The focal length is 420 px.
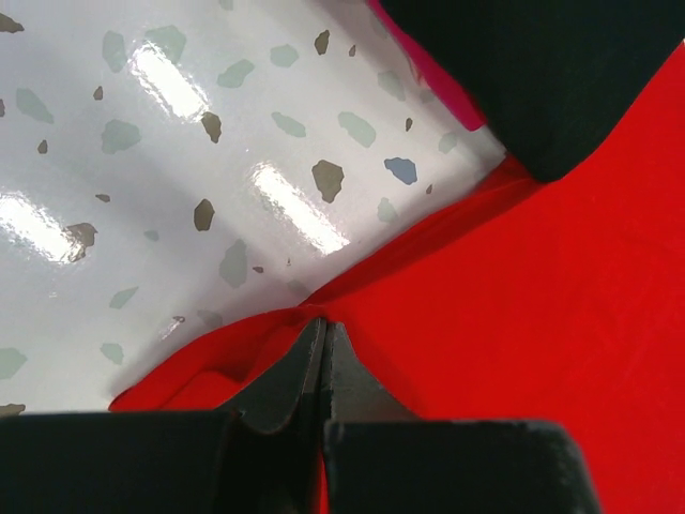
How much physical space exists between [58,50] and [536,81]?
0.177 meters

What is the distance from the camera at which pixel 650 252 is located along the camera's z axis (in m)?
0.277

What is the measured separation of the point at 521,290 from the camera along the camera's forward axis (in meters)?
0.250

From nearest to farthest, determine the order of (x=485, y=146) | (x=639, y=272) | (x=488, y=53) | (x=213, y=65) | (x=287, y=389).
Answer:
(x=287, y=389), (x=488, y=53), (x=213, y=65), (x=485, y=146), (x=639, y=272)

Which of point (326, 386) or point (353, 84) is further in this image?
point (353, 84)

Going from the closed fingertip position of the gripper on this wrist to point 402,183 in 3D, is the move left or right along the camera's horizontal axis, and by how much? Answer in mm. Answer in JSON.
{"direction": "right", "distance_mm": 35}

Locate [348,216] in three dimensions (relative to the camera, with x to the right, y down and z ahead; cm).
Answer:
(-0.1, -2.1, 20.4)

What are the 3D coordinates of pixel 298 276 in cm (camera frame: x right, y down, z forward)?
(-2.5, 0.8, 20.3)

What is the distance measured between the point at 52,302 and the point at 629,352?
1.161ft

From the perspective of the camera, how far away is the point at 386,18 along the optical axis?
0.175 meters

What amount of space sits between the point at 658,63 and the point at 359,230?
0.148m

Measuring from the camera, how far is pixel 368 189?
0.669 ft

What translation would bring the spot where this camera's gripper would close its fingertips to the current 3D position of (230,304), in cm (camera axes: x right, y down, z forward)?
(-4.8, -0.4, 4.7)

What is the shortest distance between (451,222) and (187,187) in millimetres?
127

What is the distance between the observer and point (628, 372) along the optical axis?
305mm

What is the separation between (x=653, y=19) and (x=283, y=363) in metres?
0.188

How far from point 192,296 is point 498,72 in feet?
0.512

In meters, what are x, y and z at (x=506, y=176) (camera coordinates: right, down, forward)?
(0.082, -0.044, 0.216)

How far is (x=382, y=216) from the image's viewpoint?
0.689ft

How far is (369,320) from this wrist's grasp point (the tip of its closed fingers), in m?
0.075

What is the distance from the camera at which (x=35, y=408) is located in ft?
0.586

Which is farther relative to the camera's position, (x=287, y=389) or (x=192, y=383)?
(x=192, y=383)

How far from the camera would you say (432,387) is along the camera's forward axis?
247mm

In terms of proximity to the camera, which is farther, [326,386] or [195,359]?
[195,359]

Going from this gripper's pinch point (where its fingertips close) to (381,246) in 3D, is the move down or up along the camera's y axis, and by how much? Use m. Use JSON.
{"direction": "up", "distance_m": 0.031}

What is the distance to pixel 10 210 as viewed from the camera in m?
0.158

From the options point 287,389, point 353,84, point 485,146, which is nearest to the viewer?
point 287,389
